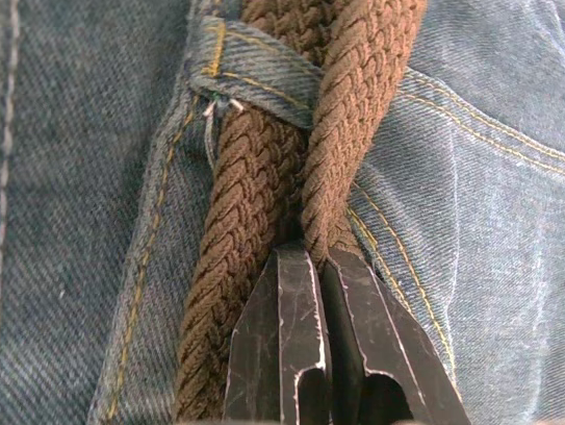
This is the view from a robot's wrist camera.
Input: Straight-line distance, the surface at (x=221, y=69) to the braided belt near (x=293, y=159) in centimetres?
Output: 2.3 centimetres
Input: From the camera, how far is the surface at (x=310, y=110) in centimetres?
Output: 8.5 centimetres
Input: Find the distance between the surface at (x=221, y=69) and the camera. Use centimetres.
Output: 8.0 centimetres
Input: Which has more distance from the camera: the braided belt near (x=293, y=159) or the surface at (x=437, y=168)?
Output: the surface at (x=437, y=168)
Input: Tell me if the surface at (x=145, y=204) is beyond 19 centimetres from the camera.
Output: no
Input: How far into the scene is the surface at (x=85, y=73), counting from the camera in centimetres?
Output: 7.9 centimetres
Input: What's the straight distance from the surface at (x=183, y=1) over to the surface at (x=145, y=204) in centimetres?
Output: 4.4 centimetres
